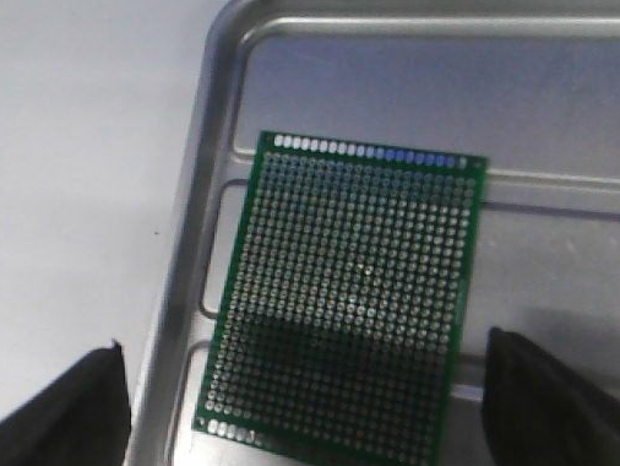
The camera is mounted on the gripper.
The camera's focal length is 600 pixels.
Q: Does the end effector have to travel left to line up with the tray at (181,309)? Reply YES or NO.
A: YES
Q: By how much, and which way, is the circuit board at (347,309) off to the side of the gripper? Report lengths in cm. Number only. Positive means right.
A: +1.0
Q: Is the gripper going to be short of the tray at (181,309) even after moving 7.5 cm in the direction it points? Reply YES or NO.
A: NO
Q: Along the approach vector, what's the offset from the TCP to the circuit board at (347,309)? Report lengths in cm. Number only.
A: 3.6
